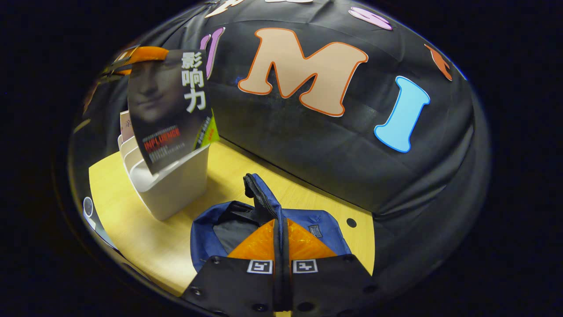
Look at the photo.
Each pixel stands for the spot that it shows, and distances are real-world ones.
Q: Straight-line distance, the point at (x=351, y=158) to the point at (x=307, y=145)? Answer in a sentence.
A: Going straight from the point at (x=351, y=158) to the point at (x=307, y=145) covers 16.5 cm.
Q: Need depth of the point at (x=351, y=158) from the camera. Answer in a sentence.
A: The point at (x=351, y=158) has a depth from the camera of 45.0 cm.
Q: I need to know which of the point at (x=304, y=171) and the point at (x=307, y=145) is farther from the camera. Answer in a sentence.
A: In terms of distance to the camera, between the point at (x=304, y=171) and the point at (x=307, y=145) the larger belongs to the point at (x=304, y=171).
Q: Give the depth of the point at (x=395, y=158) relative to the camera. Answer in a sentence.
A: Measured from the camera, the point at (x=395, y=158) is 37.7 cm away.
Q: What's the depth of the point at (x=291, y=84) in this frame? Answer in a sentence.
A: The estimated depth of the point at (x=291, y=84) from the camera is 36.9 cm.
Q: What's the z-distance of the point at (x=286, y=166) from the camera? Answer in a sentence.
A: Along the camera's viewing axis, the point at (x=286, y=166) is 58.3 cm out.
